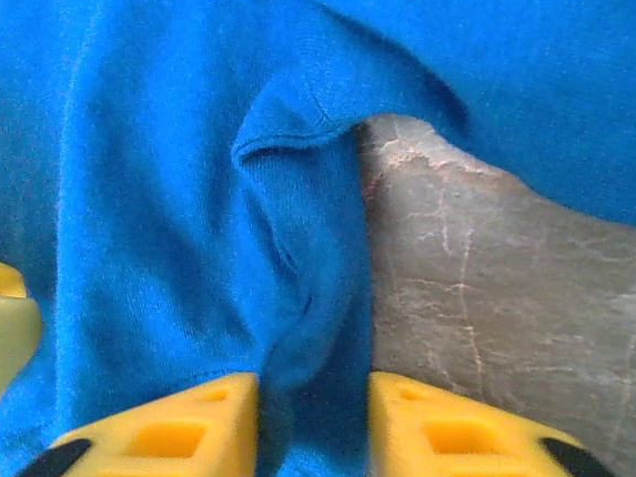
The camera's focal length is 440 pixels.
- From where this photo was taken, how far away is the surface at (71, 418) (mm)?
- 111 mm.
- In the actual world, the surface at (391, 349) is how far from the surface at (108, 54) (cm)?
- 9.3 cm.
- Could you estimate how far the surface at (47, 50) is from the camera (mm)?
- 125 mm.
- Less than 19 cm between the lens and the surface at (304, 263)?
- Yep.
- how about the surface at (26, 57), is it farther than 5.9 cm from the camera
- Yep.
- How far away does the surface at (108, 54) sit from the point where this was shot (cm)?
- 9.9 cm.
